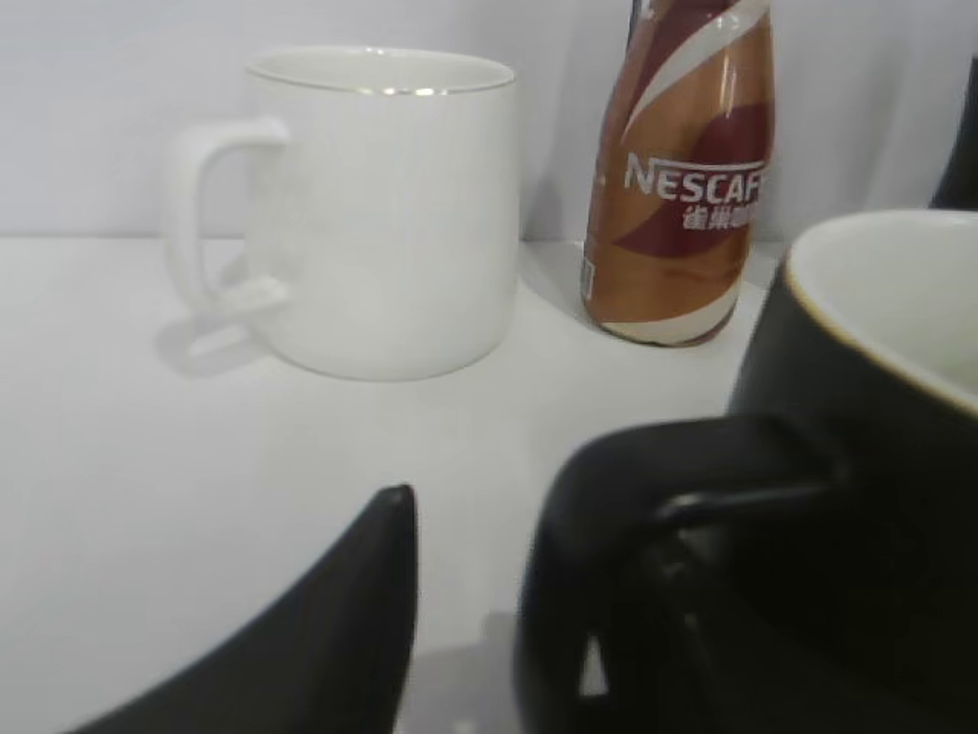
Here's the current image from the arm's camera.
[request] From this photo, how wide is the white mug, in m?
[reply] Around 0.106 m.
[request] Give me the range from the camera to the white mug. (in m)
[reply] Around 0.211 m.
